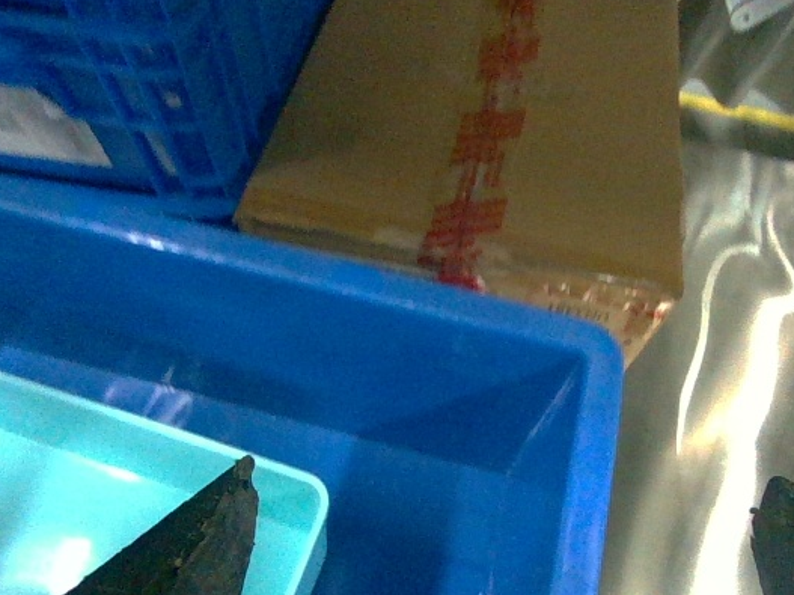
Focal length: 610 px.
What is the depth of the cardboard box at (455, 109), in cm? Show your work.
True size ≈ 37.8 cm
Endpoints: (307, 60), (682, 185)
Size in the image = √((682 - 307)² + (185 - 60)²) = 395 px
Distance from the camera = focal length · true size / size in the image = 610 · 37.8 / 395 = 58.4 cm
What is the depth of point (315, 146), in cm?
53.4
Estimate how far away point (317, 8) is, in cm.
64.4
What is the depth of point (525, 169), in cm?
54.2
